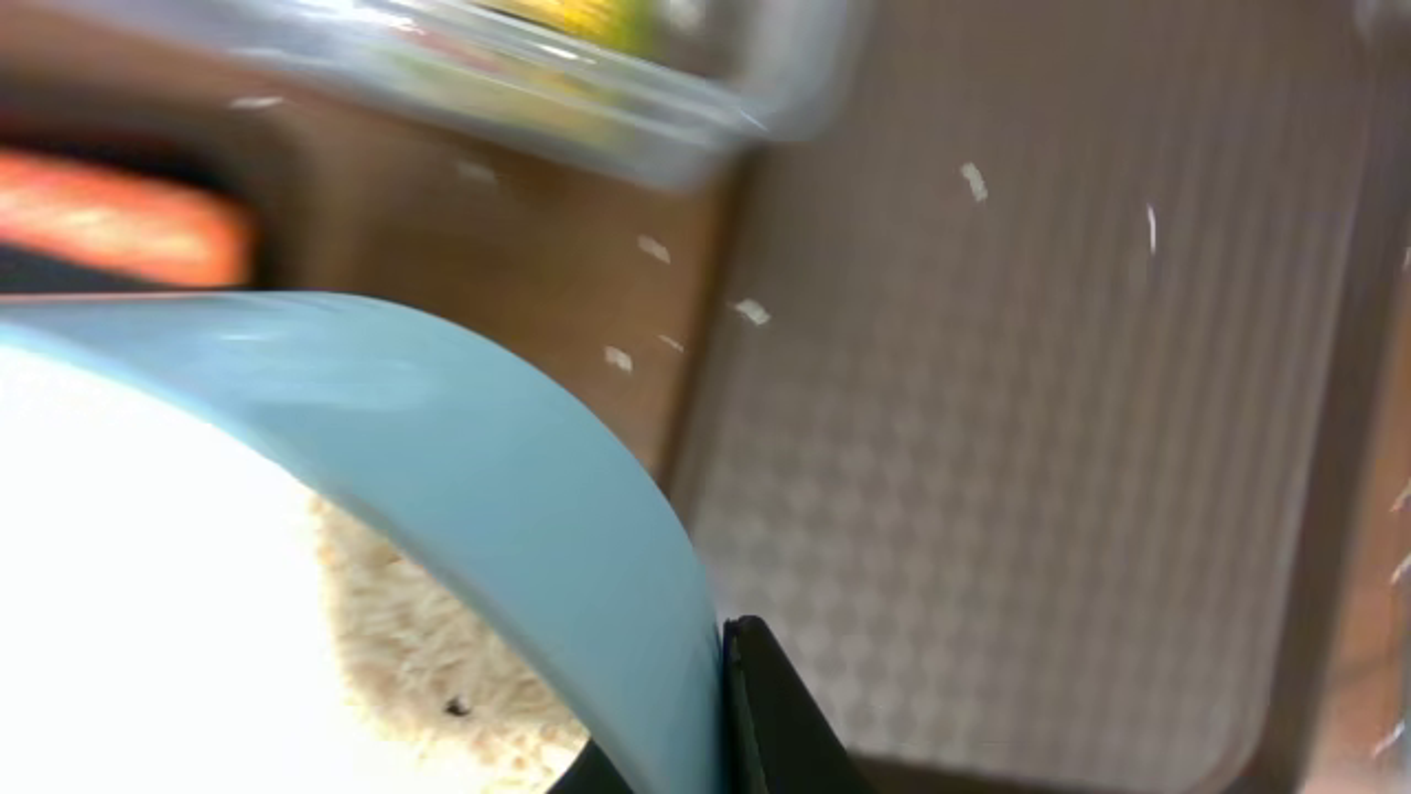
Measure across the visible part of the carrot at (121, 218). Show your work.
True span ≈ 2.8 cm
Opposite edges: (110, 269), (132, 175)
Span in pixels = √((132 - 110)² + (269 - 175)²) = 97 px
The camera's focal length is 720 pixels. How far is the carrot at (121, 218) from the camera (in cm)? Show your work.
Distance = focal length × true span / span in pixels = 720 × 2.8 / 97 = 20.8 cm
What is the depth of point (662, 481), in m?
0.261
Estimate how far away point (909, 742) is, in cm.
28.0
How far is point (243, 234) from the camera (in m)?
0.203
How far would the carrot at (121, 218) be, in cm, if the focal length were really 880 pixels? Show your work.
Distance = focal length × true span / span in pixels = 880 × 2.8 / 97 = 25.4 cm
